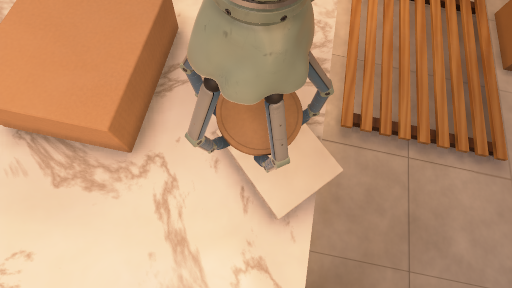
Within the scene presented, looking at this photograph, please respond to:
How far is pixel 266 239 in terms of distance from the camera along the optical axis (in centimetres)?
43.9

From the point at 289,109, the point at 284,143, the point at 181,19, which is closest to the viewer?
the point at 284,143

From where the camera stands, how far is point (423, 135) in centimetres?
153.4

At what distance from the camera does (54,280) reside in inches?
15.60

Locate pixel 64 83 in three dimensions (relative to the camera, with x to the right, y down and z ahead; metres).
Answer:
(-0.274, -0.087, 0.396)

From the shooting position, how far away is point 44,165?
1.480 ft

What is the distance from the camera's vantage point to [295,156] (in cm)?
46.5

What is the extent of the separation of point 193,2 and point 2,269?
1.877 feet

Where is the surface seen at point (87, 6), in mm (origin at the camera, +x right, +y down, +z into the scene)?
(-272, -222, 446)

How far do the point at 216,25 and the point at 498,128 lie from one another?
2012 millimetres

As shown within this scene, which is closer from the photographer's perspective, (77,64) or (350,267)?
(77,64)

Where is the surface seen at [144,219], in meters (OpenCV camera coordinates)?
(-0.175, 0.119, 0.435)

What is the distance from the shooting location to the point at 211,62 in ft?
0.590

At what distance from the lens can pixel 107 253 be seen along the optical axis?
0.414 m

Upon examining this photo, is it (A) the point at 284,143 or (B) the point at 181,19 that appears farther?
(B) the point at 181,19

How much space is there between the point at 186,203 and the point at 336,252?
3.687ft

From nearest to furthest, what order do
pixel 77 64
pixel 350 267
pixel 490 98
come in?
pixel 77 64
pixel 350 267
pixel 490 98

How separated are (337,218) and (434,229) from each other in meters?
0.512

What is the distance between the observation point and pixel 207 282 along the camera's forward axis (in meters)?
0.411

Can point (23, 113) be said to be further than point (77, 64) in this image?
No

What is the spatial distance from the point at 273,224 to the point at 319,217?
103.1 cm

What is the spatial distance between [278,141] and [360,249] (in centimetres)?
134.6

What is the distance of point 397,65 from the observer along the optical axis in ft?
5.852
